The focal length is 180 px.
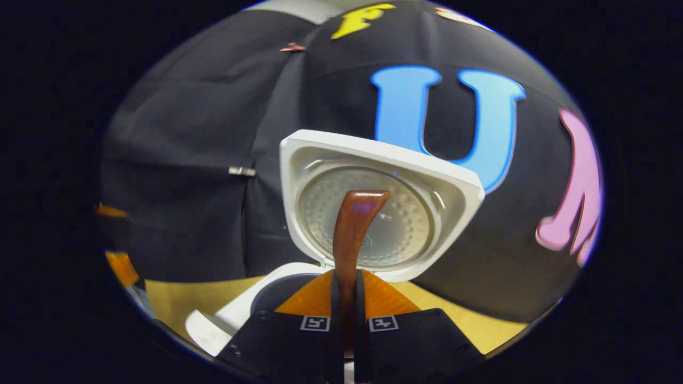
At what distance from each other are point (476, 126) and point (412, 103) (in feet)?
0.453

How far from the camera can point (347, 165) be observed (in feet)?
0.529

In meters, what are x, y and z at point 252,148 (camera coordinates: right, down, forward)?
(-0.366, -0.223, 0.594)

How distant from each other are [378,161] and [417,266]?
0.160 m

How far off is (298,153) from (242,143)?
1.785 feet

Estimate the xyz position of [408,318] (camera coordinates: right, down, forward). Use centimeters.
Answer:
(3.3, 6.9, 5.9)

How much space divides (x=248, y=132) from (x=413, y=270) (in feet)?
2.354

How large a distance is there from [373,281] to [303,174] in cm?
14.6

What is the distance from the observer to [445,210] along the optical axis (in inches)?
5.86

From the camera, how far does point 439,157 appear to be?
10.73 inches

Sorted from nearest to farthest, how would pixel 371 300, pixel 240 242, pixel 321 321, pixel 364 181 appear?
pixel 321 321, pixel 371 300, pixel 364 181, pixel 240 242

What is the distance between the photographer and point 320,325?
2.30 inches

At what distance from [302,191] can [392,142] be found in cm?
23.6

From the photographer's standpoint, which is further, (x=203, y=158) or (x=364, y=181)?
(x=203, y=158)

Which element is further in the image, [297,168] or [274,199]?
[274,199]

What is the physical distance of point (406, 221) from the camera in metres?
0.172

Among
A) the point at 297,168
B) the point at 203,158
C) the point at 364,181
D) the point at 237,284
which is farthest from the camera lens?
the point at 203,158

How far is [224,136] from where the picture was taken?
0.473 m

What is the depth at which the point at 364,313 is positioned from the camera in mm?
74

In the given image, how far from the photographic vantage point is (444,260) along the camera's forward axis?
0.331m

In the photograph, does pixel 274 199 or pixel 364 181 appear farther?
pixel 274 199

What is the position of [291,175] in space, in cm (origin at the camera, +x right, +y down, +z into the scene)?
(-6.0, -2.9, 19.1)

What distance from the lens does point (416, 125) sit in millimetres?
284
